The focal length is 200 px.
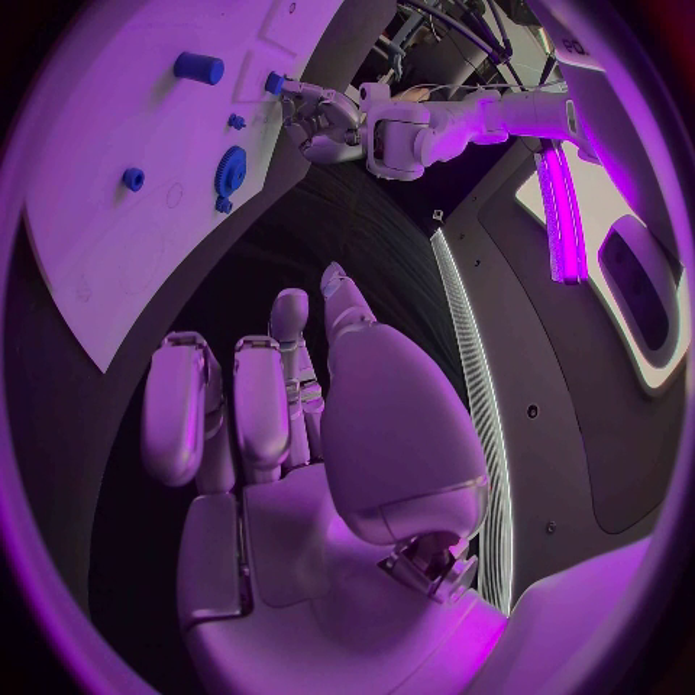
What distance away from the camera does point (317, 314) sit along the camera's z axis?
2.547ft

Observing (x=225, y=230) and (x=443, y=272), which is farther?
(x=443, y=272)

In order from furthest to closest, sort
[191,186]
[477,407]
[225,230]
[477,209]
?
[477,209] > [477,407] > [225,230] > [191,186]

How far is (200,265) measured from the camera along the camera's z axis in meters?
0.27

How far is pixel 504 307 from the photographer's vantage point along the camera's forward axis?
4.357 feet

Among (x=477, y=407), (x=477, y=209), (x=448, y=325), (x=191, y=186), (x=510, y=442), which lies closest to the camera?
(x=191, y=186)

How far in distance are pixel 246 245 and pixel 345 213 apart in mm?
906

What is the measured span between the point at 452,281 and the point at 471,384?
1.13 m

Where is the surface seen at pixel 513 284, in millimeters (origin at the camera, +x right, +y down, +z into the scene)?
(1520, -445, 1301)

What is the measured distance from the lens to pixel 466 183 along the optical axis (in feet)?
7.27

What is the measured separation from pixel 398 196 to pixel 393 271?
6.341ft

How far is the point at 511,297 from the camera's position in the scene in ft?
4.21

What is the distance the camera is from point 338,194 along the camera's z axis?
1.46 meters

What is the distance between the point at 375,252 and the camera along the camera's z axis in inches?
53.07

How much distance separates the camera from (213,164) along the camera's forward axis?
166 millimetres

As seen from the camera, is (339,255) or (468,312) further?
(468,312)

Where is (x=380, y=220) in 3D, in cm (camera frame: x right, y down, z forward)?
(37.4, -98.3, 172.7)

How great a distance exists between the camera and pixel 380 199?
2.13 meters

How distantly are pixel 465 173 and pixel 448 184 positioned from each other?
1.047 ft

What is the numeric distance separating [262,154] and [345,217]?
117.5cm

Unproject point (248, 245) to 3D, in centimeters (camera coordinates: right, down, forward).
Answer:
(-38.7, -33.8, 71.6)

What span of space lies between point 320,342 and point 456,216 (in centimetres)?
293.6

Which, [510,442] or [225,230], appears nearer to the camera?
[225,230]
